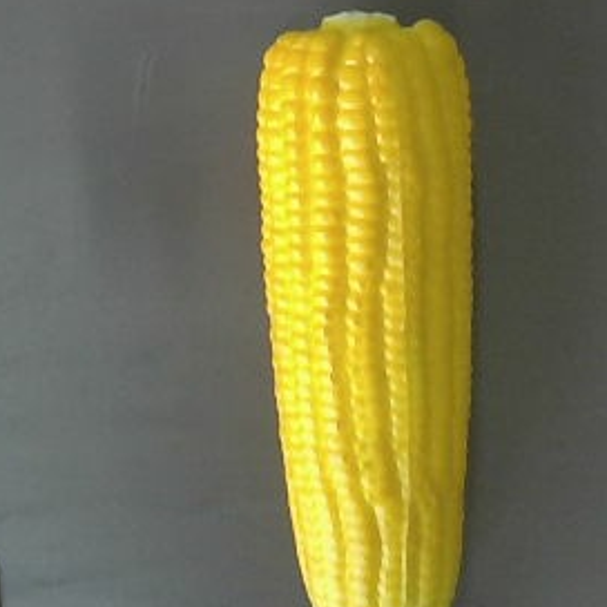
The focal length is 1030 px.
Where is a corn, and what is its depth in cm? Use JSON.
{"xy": [362, 123], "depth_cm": 23.1}
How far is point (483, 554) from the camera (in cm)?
29.1
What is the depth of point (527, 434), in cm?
28.7
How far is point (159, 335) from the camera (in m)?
0.28
